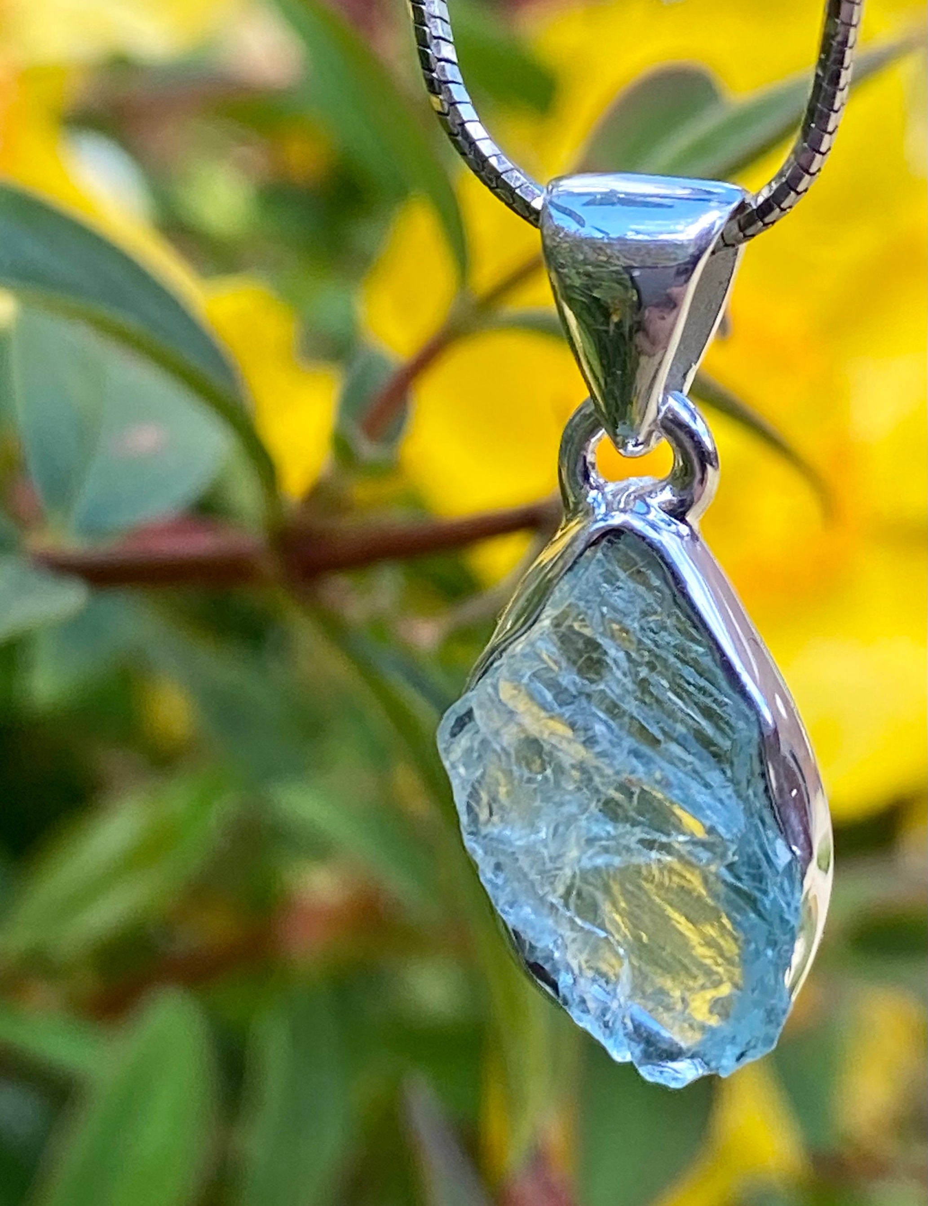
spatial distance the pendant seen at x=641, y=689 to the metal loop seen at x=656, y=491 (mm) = 6
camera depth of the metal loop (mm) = 64
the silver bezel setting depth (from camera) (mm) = 62
